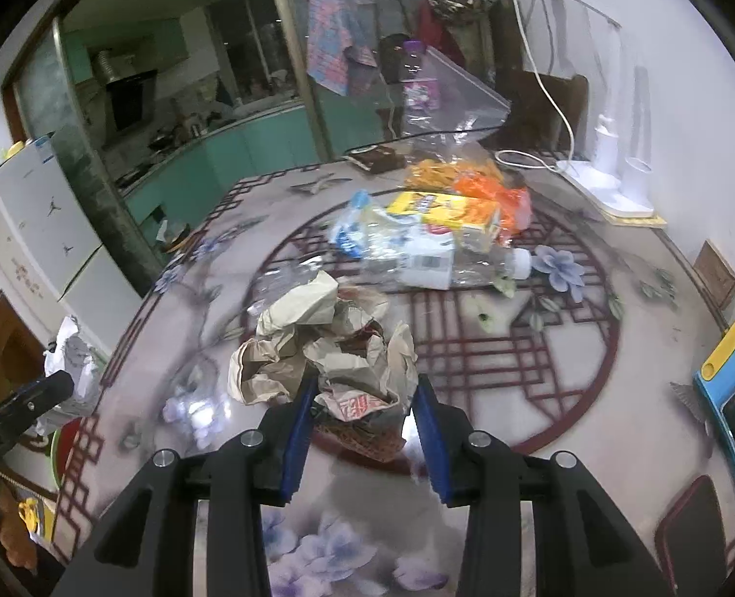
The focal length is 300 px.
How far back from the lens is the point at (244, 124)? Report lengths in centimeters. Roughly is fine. about 213 cm
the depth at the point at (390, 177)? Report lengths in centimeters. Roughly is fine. about 52 cm
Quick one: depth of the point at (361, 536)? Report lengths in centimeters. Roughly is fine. about 15 cm
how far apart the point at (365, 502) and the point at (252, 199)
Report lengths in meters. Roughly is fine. about 0.59 m
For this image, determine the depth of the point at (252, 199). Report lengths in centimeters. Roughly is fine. about 58 cm
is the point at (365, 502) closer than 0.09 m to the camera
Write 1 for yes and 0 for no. 0
